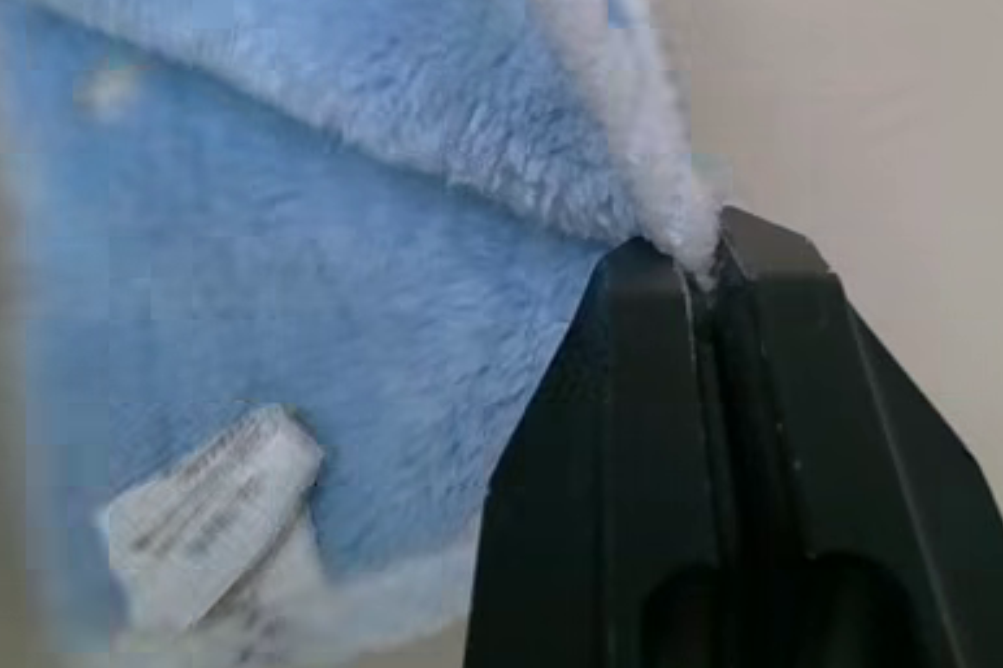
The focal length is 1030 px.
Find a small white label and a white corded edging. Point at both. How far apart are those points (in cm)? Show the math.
Small white label: at (219, 526), depth ~ 11.1 cm
White corded edging: at (645, 128), depth ~ 9.7 cm
Offset across the image ~ 6.2 cm
Depth offset = 11.1 - 9.7 = 1.4 cm
Total distance = sqrt(offset across the image**2 + depth offset**2) = sqrt(6.2**2 + 1.4**2) = 6.4 cm
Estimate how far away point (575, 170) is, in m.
0.099
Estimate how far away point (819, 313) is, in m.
0.073
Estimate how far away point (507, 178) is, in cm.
10.6
